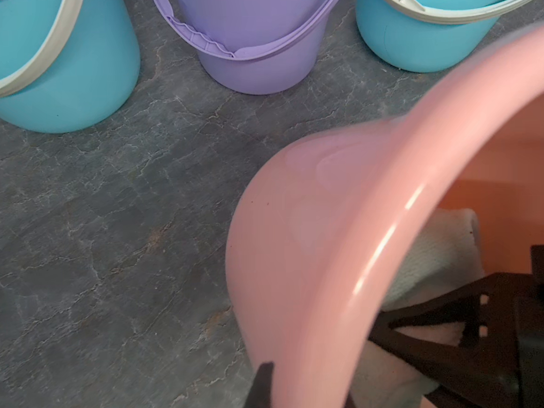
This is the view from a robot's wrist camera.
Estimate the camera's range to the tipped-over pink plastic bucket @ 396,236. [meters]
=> 0.059 m
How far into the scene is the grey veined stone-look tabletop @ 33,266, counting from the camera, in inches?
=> 12.7 in
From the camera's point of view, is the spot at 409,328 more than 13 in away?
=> no
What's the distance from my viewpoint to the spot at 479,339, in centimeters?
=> 14.6 cm
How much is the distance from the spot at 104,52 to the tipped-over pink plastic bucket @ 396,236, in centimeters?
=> 34.3 cm
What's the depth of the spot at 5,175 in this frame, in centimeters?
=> 35.4 cm
